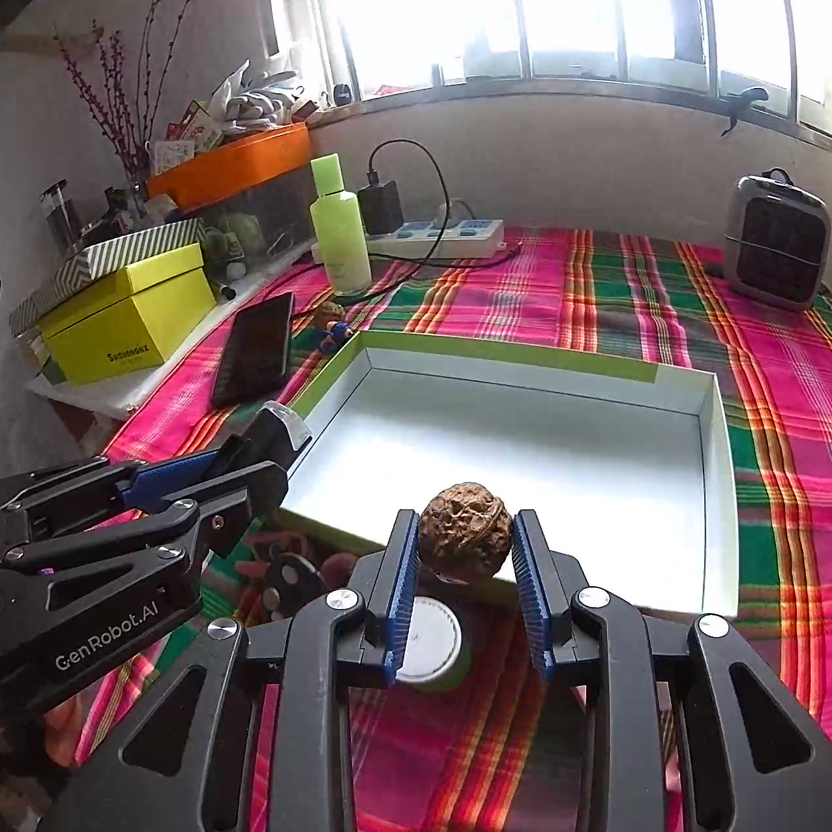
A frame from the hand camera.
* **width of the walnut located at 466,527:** 26 mm
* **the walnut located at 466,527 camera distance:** 107 mm
